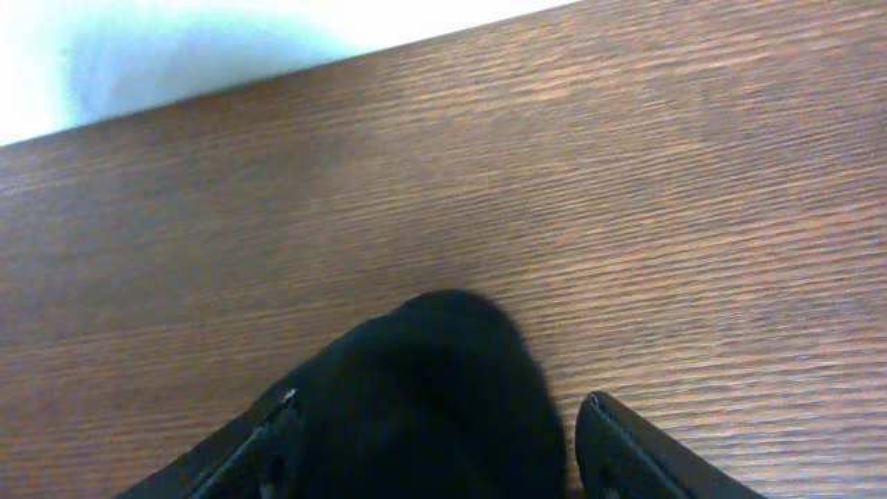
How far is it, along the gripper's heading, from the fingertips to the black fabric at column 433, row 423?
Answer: Approximately 2cm.
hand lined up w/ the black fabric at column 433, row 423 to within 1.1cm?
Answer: No.
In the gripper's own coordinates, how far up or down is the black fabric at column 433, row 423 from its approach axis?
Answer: 2cm down.
